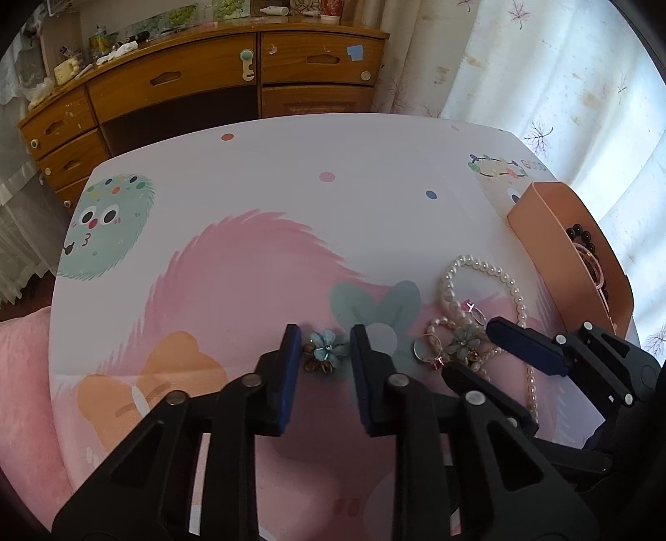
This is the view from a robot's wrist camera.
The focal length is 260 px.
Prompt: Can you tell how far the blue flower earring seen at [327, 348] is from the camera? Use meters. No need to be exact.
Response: 0.13m

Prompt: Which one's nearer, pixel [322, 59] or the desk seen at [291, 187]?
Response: the desk seen at [291, 187]

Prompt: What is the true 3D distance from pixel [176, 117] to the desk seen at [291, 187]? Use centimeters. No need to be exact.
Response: 66cm

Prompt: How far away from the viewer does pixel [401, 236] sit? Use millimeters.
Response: 176mm

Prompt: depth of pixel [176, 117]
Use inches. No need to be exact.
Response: 22in

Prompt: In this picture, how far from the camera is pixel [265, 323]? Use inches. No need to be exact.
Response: 5in

